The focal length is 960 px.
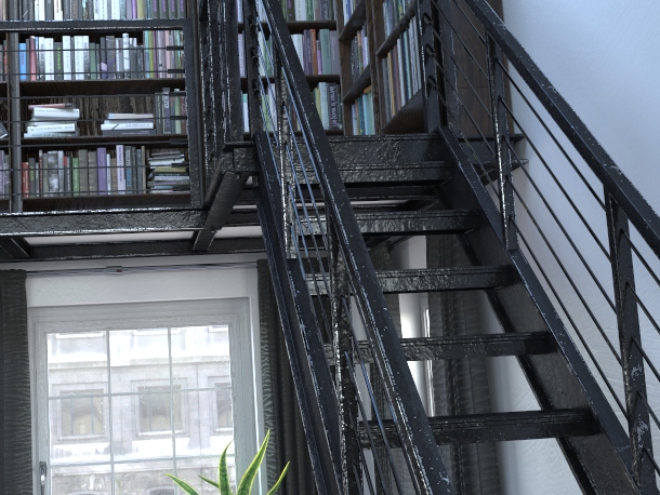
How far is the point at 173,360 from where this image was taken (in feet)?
16.3

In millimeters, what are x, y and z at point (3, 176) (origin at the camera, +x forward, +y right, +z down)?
(4522, -1577, -343)

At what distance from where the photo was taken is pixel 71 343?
16.0 ft

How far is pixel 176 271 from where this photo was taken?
192 inches

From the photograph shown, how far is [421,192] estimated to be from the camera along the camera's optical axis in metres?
3.65

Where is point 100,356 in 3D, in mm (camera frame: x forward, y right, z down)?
(4896, -1191, 565)

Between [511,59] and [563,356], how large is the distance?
28.9 inches

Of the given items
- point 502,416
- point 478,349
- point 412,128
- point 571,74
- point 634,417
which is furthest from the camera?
point 412,128

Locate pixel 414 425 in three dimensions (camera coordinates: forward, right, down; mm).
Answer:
(1341, 116, 245)

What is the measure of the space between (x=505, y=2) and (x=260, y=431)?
2.59 meters

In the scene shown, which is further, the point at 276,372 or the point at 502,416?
the point at 276,372

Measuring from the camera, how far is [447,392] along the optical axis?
3.55 meters

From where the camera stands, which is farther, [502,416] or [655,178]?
[655,178]

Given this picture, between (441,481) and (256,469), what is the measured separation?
3416mm

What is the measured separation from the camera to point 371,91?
398cm

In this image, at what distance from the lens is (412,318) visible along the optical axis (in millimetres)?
4733

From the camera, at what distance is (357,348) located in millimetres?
1689

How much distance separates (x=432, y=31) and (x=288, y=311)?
115 centimetres

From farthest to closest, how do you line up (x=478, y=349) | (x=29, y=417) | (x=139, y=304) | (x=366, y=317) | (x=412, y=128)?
(x=139, y=304)
(x=29, y=417)
(x=412, y=128)
(x=478, y=349)
(x=366, y=317)

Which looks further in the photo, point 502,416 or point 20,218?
point 20,218

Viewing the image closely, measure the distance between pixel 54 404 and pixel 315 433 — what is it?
3.05 m

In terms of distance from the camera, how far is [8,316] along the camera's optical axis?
4592 mm

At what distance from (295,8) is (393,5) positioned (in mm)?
1464
